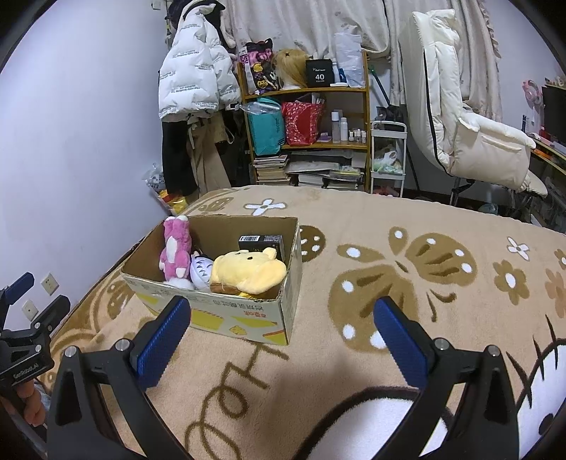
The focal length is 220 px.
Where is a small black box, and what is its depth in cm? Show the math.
Location: (260, 242)
Edge pixels: (239, 248), (284, 248)
Span in pixels = 284 − 239 = 45 px
Real span ≈ 6.7 cm
Distance from the camera = focal length × real span / span in pixels = 220 × 6.7 / 45 = 32.8 cm
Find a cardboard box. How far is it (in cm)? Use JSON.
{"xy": [247, 314], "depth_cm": 22.4}
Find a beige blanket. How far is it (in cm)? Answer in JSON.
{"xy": [424, 219], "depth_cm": 45.1}
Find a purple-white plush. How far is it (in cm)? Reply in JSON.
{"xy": [201, 270], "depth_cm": 29.1}
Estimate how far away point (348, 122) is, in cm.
115.4
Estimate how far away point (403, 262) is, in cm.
34.9
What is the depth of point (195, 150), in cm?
109.8
